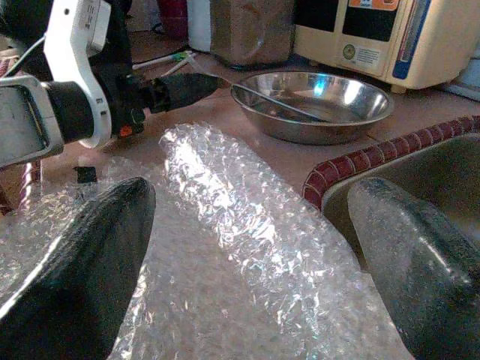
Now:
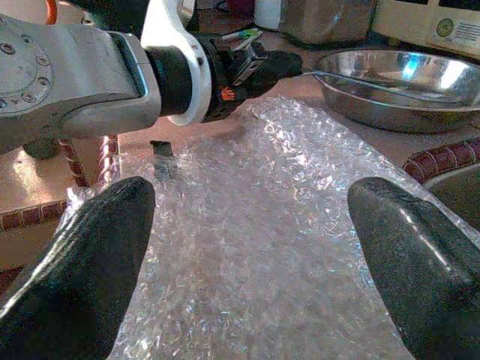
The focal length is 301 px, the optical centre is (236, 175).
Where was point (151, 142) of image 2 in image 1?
[74, 168]
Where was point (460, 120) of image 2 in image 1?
[353, 133]
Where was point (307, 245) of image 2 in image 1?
[204, 254]
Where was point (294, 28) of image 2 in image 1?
[223, 51]
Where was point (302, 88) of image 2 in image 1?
[227, 107]
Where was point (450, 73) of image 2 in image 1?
[350, 91]
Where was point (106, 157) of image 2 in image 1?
[28, 185]
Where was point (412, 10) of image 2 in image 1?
[323, 36]
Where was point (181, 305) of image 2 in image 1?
hidden
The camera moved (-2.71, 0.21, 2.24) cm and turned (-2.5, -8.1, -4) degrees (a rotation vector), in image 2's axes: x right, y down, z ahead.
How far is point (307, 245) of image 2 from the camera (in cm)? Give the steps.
Match in image 1: (204, 254)
Lens distortion: small
Corrected for the turn = (204, 254) rotated by (2.5, 8.1, 4) degrees = (242, 239)
Shift in x = 242 − 307 = -65 px
Pixels from centre = 242 − 236 = 6 px
Depth = (focal length × move right − pixels from centre × move ahead) ÷ shift = (301 × (-2.71) − 6 × 2.24) ÷ (-65) = (-815.71 − 13.44) ÷ (-65) = -829.15 ÷ (-65) = 12.8 cm
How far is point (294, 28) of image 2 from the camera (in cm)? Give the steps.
Match in image 1: (223, 51)
Lens distortion: small
Corrected for the turn = (223, 51) rotated by (2.5, 8.1, 4) degrees = (275, 35)
Shift in x = 275 − 294 = -19 px
Pixels from centre = 275 − 236 = 39 px
Depth = (focal length × move right − pixels from centre × move ahead) ÷ shift = (301 × (-2.71) − 39 × 2.24) ÷ (-19) = (-815.71 − 87.36) ÷ (-19) = -903.07 ÷ (-19) = 47.5 cm
